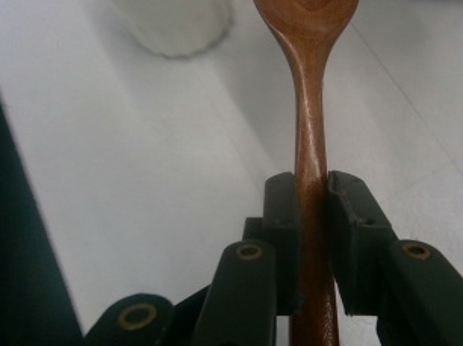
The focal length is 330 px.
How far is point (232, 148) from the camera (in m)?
0.175
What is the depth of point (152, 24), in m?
0.160
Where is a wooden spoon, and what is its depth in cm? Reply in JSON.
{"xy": [306, 23], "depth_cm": 10.1}
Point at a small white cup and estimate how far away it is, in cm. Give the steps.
Pixel: (177, 26)
Endpoints: (129, 28), (227, 28)
Size in the image = 227 − 129 = 98 px
Actual size ≈ 5.1 cm
Depth = focal length × actual size ÷ size in the image = 330 × 5.1 ÷ 98 = 17.2 cm
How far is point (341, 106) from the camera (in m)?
0.176
